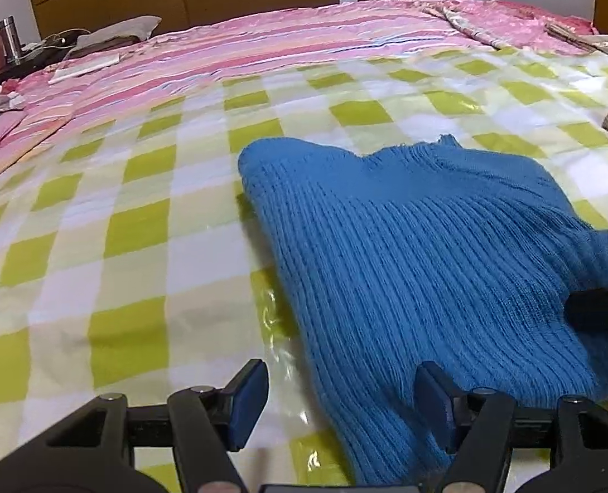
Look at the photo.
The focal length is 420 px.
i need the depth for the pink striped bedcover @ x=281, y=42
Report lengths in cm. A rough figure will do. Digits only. 75
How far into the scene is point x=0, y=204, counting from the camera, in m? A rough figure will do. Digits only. 0.40
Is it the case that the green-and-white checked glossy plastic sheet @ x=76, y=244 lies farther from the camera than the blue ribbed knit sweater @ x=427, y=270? Yes
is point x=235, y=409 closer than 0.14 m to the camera Yes
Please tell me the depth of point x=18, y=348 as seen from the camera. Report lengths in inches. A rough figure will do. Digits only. 9
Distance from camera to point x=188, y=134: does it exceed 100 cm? No
